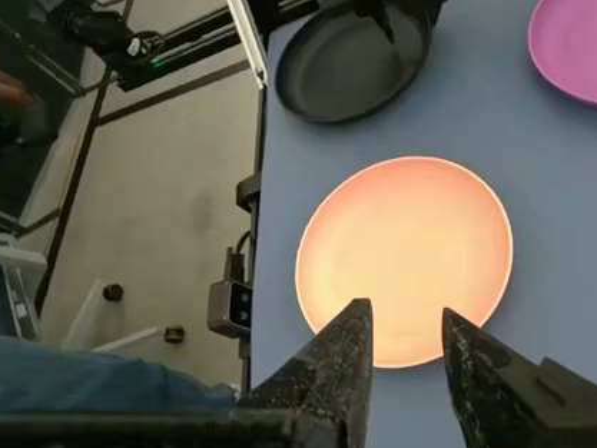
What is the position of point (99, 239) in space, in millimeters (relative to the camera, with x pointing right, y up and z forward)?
(-848, -71, 2118)

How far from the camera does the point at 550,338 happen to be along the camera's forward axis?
323 mm

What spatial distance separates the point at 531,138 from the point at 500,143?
2.8 cm

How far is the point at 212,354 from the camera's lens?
1.547 metres

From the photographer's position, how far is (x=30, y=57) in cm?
261.0

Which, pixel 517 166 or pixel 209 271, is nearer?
pixel 517 166

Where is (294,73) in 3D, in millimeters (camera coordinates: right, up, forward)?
(-3, 187, 589)

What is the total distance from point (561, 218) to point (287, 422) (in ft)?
1.269

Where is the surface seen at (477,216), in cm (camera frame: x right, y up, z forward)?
(15.3, 0.6, 38.2)

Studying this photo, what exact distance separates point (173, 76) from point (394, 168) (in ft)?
7.185

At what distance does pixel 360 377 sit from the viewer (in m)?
0.074

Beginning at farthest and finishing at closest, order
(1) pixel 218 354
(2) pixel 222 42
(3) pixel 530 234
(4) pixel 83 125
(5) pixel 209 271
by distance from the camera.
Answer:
(4) pixel 83 125 > (5) pixel 209 271 > (1) pixel 218 354 > (2) pixel 222 42 > (3) pixel 530 234

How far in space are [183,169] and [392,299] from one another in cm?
175.5

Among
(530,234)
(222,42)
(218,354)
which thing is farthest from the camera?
(218,354)

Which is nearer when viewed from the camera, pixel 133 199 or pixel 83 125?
pixel 133 199

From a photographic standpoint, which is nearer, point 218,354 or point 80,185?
point 218,354

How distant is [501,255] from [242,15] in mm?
448

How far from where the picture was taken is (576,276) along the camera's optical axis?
1.087ft

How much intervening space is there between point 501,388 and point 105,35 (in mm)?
756

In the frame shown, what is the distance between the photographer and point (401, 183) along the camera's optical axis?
43.3cm

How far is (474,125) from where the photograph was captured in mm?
434

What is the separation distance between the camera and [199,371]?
5.057ft

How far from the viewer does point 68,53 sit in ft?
9.186
